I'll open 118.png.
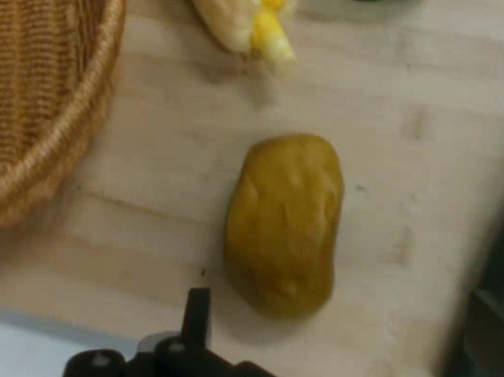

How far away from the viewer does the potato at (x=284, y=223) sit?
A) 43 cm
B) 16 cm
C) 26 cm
C
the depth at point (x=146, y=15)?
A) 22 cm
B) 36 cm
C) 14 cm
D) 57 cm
B
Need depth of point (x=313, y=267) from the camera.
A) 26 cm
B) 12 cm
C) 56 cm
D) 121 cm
A
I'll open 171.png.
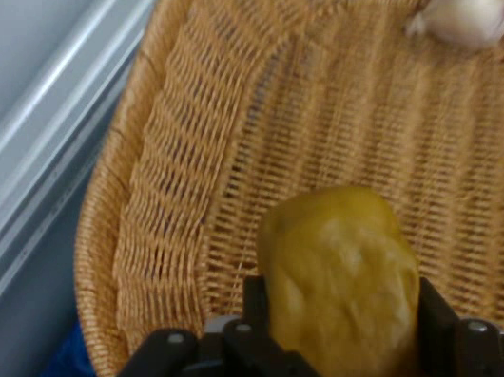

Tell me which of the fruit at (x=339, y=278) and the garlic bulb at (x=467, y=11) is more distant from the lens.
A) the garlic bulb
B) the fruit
A
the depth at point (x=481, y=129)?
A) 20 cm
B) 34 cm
B
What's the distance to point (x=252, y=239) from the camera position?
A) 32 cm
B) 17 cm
A
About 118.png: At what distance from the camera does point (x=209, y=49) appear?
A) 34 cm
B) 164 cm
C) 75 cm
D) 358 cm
A
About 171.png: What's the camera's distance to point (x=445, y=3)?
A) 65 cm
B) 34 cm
B
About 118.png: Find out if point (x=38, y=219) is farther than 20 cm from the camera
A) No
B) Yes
B
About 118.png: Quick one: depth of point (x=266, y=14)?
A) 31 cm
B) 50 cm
A
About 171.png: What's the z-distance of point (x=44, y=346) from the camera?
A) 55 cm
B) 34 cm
A
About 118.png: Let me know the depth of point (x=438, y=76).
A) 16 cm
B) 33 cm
B
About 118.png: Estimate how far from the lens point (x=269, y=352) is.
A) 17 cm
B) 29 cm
B
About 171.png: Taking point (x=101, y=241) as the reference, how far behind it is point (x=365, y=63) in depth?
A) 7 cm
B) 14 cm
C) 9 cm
C
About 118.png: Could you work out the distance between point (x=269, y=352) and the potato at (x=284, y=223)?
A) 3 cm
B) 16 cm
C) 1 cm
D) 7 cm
D
